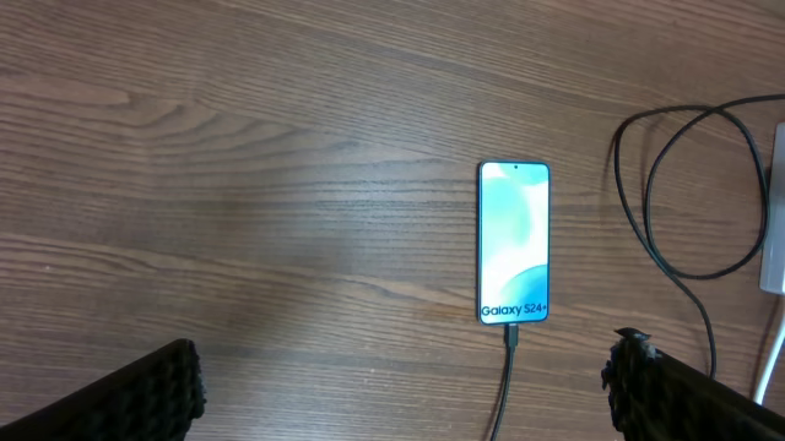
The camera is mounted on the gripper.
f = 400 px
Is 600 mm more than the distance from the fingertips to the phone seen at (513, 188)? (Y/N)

Y.

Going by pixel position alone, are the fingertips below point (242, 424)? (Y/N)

N.

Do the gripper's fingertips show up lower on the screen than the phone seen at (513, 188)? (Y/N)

Y.

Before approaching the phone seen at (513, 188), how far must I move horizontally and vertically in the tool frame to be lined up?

116 mm to the right, then 69 mm down.

